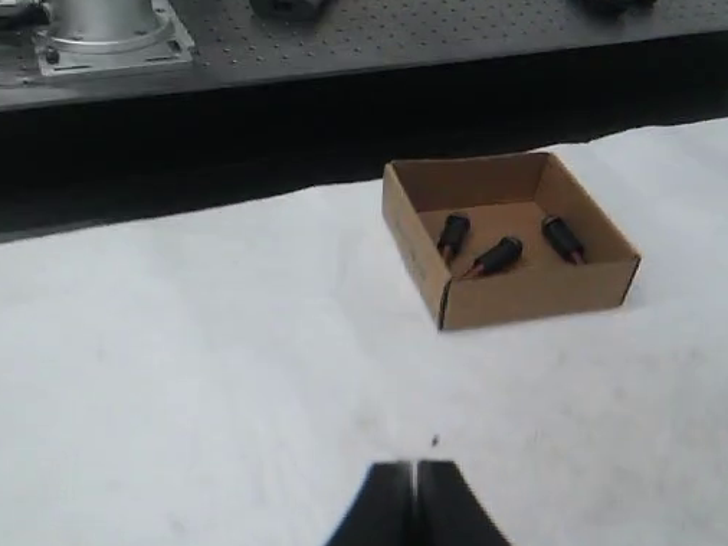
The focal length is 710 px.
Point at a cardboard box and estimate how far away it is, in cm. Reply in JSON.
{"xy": [507, 193], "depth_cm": 67.1}
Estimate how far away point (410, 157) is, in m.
0.730
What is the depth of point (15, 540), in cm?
39.0
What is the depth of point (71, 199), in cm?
62.4
